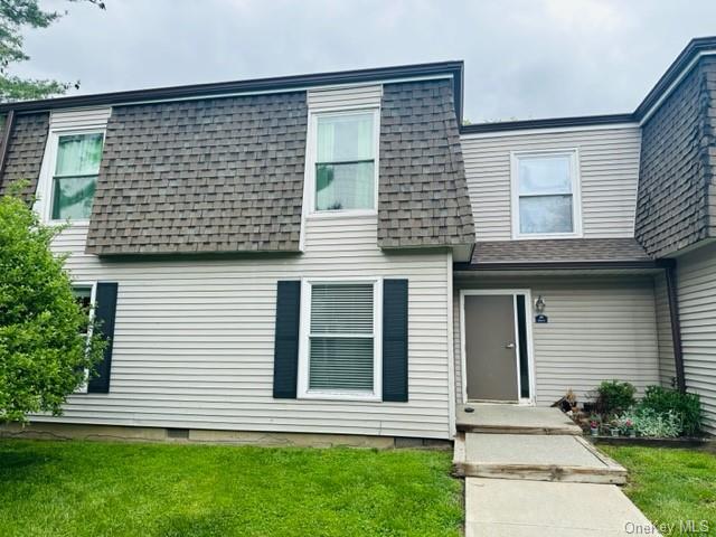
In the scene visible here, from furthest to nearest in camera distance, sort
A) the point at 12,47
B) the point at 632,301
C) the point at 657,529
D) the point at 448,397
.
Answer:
1. the point at 12,47
2. the point at 632,301
3. the point at 448,397
4. the point at 657,529

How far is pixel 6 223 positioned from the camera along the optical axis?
4.18m

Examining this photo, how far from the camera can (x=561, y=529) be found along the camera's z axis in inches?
116

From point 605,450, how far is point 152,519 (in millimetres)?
4773

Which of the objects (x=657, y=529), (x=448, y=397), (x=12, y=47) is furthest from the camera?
(x=12, y=47)

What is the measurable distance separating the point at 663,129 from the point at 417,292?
4574 millimetres

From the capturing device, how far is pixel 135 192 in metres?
6.02

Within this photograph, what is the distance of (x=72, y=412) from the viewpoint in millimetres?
5738

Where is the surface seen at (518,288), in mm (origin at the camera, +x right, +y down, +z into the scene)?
(2681, 327, 7047)

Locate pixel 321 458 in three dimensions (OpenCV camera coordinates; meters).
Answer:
(-0.40, 2.09, 4.65)

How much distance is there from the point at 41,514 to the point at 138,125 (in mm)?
5173

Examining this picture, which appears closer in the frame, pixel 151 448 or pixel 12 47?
pixel 151 448

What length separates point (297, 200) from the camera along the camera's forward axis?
5652 millimetres

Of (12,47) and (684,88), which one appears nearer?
(684,88)

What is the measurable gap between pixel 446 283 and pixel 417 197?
1.15 metres

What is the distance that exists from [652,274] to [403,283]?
13.9 feet

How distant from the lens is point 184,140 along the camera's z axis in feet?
20.4

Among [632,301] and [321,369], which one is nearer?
[321,369]

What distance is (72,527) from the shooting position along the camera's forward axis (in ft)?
10.2

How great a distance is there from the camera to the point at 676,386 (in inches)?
229

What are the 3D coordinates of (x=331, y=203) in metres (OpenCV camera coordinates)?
(-0.36, -0.90, 5.77)

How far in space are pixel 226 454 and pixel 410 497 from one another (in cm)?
234

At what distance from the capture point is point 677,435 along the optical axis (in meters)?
5.24
